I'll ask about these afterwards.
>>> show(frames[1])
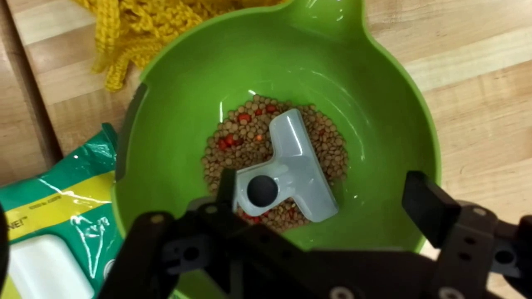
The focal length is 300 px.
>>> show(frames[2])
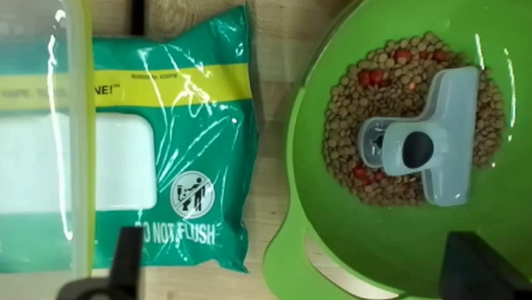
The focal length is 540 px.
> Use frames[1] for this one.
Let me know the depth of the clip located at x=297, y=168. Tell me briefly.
About 22.9 centimetres from the camera.
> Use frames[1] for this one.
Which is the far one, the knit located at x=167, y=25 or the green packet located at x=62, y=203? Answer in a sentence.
The green packet, it's more distant.
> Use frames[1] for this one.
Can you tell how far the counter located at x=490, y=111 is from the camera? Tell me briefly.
About 25.6 centimetres from the camera.
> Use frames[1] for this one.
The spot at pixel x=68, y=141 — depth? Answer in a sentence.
The depth is 26.5 centimetres.
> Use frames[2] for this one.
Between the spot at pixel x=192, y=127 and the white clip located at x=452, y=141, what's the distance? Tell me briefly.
About 16.2 centimetres.
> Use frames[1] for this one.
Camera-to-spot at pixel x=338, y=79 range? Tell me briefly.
About 22.1 centimetres from the camera.
